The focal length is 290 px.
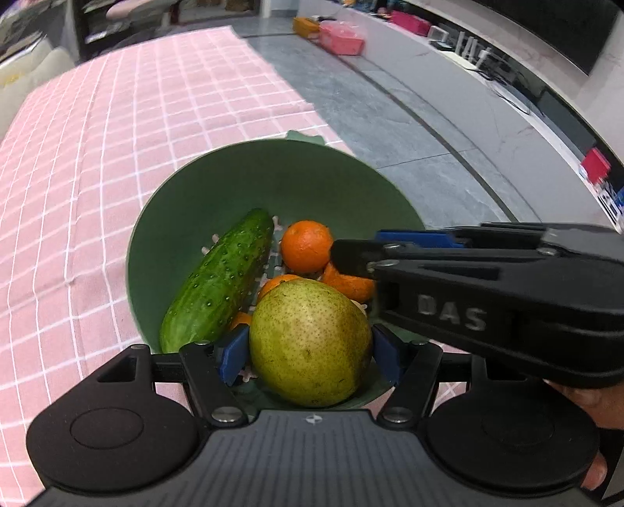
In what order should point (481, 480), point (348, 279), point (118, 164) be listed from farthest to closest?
point (118, 164), point (348, 279), point (481, 480)

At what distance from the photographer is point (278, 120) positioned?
1.195ft

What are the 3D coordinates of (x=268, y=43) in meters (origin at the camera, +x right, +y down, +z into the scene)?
(-0.304, -1.479, 1.566)

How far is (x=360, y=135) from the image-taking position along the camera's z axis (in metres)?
1.073

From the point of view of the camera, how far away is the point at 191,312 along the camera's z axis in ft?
0.451

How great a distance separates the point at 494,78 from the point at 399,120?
665mm

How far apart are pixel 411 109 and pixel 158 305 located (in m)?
1.502

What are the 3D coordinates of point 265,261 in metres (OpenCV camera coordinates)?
(-0.037, 0.001, 0.219)

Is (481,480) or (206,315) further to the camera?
(206,315)

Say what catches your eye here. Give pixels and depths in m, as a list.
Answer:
- cucumber [218,281]: 0.160 m
- green bowl [218,187]: 0.218 m
- oranges [307,246]: 0.223 m

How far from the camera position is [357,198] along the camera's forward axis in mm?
234

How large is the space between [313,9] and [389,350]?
266.3 centimetres

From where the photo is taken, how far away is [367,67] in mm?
1512

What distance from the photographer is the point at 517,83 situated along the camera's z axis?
1.047 metres

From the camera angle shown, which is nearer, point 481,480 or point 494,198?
point 481,480

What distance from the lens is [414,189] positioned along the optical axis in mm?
955

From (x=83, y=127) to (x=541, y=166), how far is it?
5.005 feet

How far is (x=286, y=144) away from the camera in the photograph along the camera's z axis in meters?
0.219
